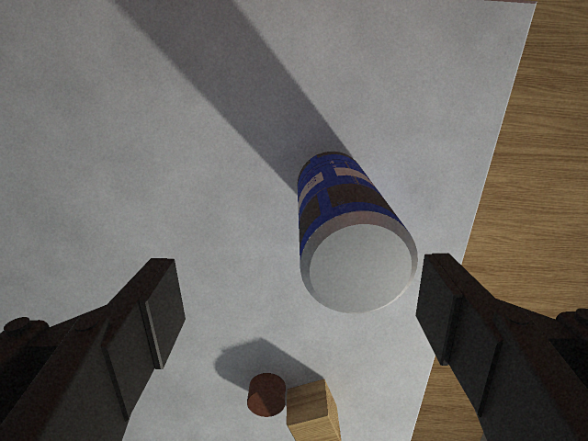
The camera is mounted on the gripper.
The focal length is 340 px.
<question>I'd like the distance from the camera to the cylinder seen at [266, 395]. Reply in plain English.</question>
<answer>Estimated at 13.2 in.</answer>
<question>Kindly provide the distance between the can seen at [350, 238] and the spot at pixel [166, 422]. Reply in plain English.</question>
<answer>Approximately 14.3 in.</answer>
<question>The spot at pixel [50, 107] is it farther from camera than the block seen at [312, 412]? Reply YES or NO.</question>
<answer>NO</answer>
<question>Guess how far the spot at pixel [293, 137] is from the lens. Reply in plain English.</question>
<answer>About 10.2 in.</answer>
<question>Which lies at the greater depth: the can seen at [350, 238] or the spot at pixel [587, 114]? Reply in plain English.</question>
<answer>The spot at pixel [587, 114] is the farther one.</answer>
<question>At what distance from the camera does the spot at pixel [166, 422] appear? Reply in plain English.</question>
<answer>The spot at pixel [166, 422] sits about 15.0 in away.</answer>
